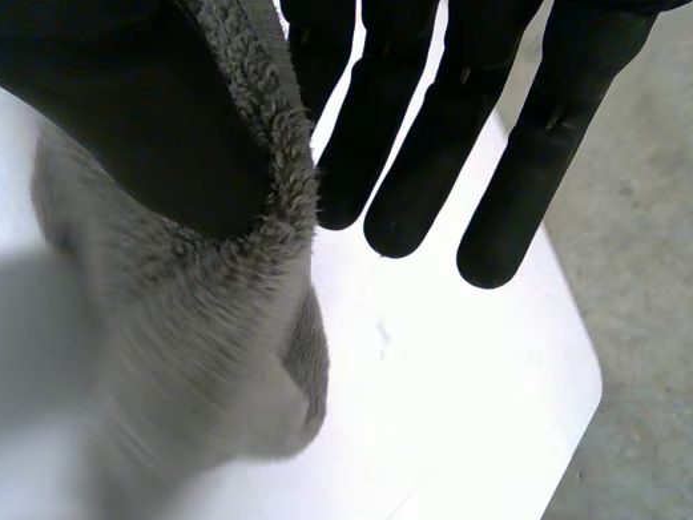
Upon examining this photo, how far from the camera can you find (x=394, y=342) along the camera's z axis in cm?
40.8

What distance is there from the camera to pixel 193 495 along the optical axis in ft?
0.866

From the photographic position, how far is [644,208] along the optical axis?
62.4cm

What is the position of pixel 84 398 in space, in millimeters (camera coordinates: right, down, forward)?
(-124, 65, 240)

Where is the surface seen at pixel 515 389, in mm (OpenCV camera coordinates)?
(167, 128, 522)

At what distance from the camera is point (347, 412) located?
0.354 meters

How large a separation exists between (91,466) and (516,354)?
427mm

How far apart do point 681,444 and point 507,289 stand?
0.344 m

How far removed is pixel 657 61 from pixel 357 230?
0.413 meters

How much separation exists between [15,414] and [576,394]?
0.588m

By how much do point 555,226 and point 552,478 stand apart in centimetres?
31.8

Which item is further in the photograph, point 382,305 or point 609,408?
point 609,408

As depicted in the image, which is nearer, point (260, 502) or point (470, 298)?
point (260, 502)

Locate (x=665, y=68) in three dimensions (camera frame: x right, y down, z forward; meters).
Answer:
(0.342, -0.205, 0.573)

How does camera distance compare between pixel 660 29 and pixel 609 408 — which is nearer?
pixel 660 29

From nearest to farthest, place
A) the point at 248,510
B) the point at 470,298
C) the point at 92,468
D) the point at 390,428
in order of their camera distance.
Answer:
the point at 92,468 < the point at 248,510 < the point at 390,428 < the point at 470,298

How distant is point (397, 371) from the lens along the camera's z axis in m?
0.401

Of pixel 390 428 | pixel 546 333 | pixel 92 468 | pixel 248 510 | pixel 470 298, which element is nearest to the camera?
pixel 92 468

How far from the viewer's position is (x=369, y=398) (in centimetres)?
37.2

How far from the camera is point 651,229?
625 mm

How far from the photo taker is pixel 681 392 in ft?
2.151

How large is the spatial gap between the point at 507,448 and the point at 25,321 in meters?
0.411

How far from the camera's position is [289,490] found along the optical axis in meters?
0.305
